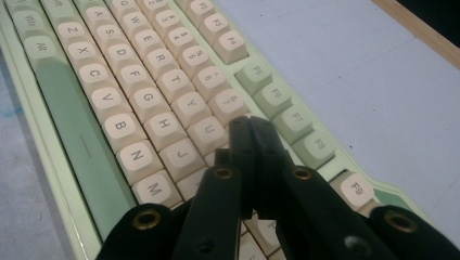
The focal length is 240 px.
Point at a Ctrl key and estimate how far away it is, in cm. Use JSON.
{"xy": [314, 148], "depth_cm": 12.5}
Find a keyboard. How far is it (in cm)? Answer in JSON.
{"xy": [138, 73], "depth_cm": 13.6}
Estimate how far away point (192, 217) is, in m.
0.06
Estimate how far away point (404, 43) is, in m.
0.27
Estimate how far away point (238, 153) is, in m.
0.08
